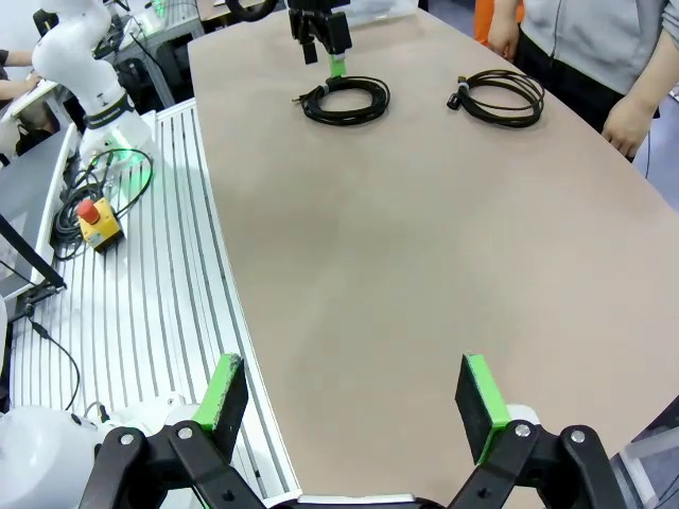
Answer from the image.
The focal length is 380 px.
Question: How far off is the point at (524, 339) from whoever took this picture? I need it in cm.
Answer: 34.8 centimeters

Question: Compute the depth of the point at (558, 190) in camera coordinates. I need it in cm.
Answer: 44.7 centimeters

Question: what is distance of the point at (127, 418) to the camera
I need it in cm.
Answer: 48.3 centimeters

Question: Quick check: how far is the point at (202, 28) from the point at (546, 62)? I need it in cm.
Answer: 163.0 centimeters

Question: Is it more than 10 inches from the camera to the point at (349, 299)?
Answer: Yes

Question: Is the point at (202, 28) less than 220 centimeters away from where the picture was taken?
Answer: Yes

